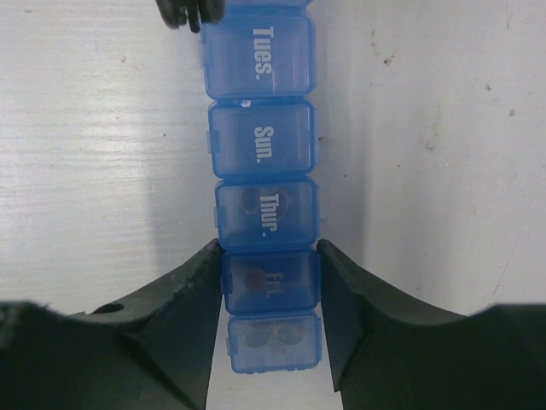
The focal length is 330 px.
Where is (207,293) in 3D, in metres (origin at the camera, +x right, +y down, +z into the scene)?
(-0.022, 0.028, 0.110)

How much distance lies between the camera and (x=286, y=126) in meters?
0.119

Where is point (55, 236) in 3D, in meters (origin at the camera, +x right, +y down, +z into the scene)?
(-0.096, 0.013, 0.145)

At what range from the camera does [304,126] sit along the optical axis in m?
0.119

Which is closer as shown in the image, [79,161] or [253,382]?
[79,161]

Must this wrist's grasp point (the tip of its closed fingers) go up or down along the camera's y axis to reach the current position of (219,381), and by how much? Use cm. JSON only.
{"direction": "down", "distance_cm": 7.1}

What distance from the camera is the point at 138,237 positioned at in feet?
0.485

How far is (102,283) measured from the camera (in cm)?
15.2

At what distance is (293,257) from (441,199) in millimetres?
78

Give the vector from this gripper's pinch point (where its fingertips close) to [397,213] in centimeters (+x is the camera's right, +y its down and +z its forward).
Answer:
(5.9, -1.5, 0.5)

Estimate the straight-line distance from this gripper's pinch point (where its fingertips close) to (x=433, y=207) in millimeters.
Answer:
78

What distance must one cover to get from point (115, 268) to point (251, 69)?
10.6cm

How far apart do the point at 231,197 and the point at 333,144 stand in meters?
0.052

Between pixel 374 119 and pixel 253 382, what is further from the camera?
pixel 253 382

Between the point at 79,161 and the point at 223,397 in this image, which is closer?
the point at 79,161

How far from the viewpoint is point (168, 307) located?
75 mm

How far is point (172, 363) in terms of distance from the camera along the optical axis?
0.241ft

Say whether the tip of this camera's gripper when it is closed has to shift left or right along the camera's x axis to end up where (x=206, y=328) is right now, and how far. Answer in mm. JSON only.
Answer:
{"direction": "left", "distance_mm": 21}

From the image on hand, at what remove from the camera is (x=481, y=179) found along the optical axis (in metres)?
0.154

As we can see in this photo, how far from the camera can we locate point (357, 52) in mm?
137

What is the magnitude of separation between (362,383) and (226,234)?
7.0 cm

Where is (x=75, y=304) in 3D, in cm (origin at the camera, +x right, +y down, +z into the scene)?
(-9.3, 4.5, 15.3)

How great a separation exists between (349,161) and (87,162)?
0.368 ft

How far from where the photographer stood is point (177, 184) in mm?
144
